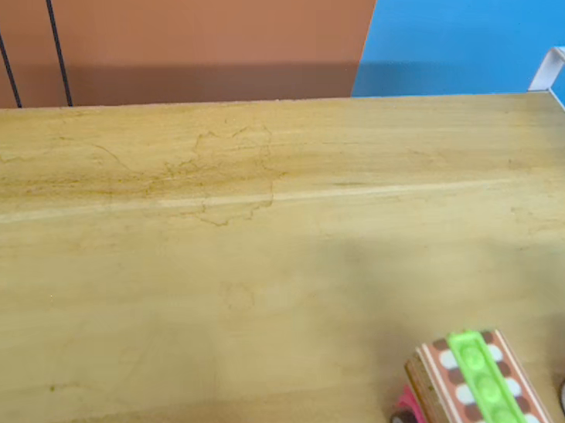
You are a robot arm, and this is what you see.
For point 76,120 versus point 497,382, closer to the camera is point 497,382.
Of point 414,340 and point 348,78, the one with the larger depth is point 348,78.
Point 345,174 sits 0.213m from the camera.
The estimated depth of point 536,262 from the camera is 0.200m.
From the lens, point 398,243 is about 0.196m away.
